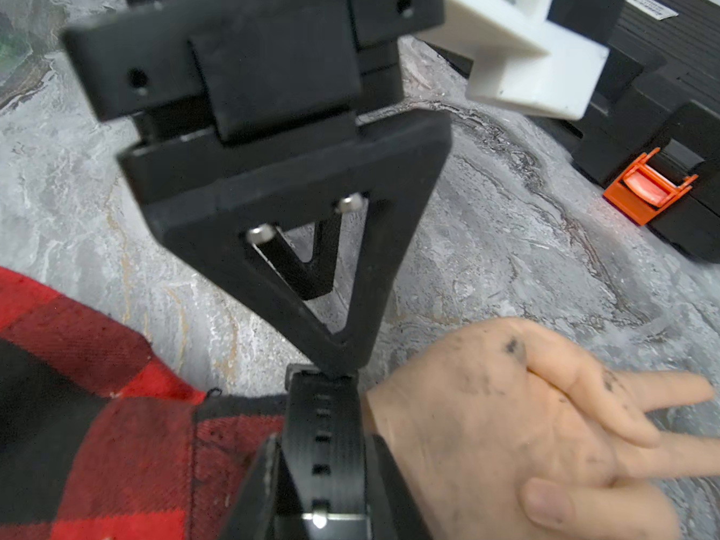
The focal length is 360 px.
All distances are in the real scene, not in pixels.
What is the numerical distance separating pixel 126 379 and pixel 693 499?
0.267m

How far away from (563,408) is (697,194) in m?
0.220

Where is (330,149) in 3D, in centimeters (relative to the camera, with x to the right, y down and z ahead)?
(-0.7, -2.4, 7.4)

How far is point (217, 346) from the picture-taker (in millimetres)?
171

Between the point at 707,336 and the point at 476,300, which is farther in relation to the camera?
the point at 707,336

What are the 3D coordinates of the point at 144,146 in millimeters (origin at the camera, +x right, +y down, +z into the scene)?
(-41, -22, 64)

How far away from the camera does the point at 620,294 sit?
0.263 metres

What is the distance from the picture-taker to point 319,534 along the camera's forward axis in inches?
3.42

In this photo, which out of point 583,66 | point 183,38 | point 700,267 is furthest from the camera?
point 700,267

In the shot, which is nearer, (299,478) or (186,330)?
(299,478)

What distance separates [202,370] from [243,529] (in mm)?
112

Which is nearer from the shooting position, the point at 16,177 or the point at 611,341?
the point at 16,177

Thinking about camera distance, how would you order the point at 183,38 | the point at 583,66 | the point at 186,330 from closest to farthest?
1. the point at 183,38
2. the point at 583,66
3. the point at 186,330

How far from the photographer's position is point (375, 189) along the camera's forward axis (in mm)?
81

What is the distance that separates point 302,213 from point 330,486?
0.215ft

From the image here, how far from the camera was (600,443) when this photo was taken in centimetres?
13.8

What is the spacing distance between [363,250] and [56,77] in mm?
291

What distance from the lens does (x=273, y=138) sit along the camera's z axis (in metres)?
0.069

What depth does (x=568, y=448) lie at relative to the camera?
0.136m

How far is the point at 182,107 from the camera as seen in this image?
0.065m

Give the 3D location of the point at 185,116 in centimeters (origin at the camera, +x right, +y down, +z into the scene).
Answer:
(-3.4, -2.8, 6.6)

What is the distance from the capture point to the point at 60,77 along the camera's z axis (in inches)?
9.37
